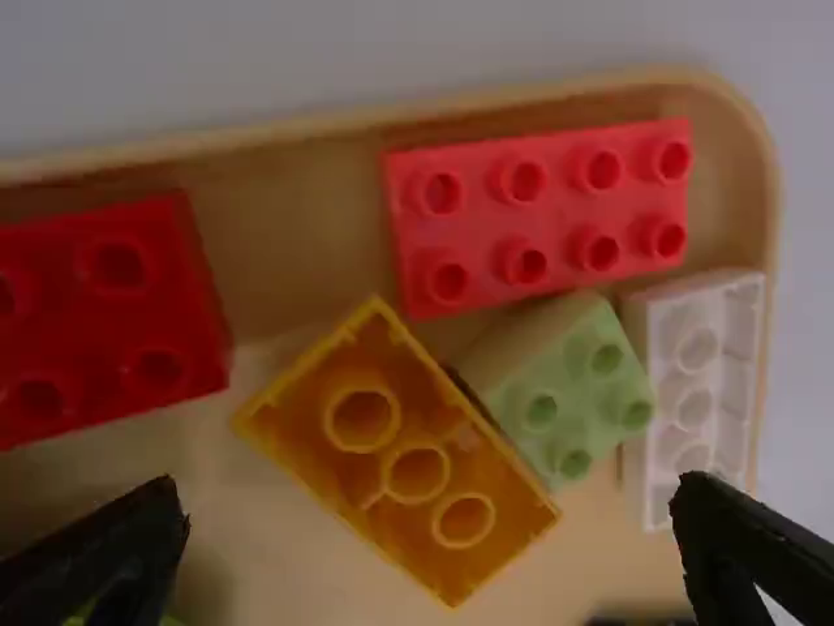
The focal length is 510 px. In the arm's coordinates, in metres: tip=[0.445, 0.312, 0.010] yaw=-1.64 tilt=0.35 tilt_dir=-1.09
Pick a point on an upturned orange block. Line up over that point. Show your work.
Upturned orange block: pixel (405, 450)
Going straight down, the gripper lands at: (427, 496)
Gap right in the image ≈ -0.004 m
Gap up in the image ≈ 0.010 m
Image right, in the arm's axes = (cos(yaw), sin(yaw)) = (cos(-1.64), sin(-1.64)) = (-0.069, -0.998)
Image up, in the arm's axes = (-sin(yaw), cos(yaw)) = (0.998, -0.069)
Move = gap right × image right + gap up × image up = -0.004 × (-0.069, -0.998) + 0.010 × (0.998, -0.069) = (0.010, 0.003) m
Target = tip + move = (0.445, 0.312) + (0.010, 0.003) = (0.455, 0.315) m
Distance to move = √(0.010² + 0.003²) = 0.010 m
Lined up before moving (within 0.02 m)? 0.010 < 0.02, so yes
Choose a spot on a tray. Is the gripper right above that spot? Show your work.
Tray: pixel (301, 196)
Going straight down, the gripper lands at: (427, 496)
Gap right in the image ≈ -0.018 m
Gap up in the image ≈ 0.055 m
Image right, in the arm's axes = (cos(yaw), sin(yaw)) = (cos(-1.64), sin(-1.64)) = (-0.069, -0.998)
Image up, in the arm's axes = (-sin(yaw), cos(yaw)) = (0.998, -0.069)
Move = gap right × image right + gap up × image up = -0.018 × (-0.069, -0.998) + 0.055 × (0.998, -0.069) = (0.056, 0.014) m
Target = tip + move = (0.445, 0.312) + (0.056, 0.014) = (0.501, 0.326) m
Distance to move = √(0.056² + 0.014²) = 0.058 m
Lined up (within 0.02 m)? 0.058 ≥ 0.02, so no
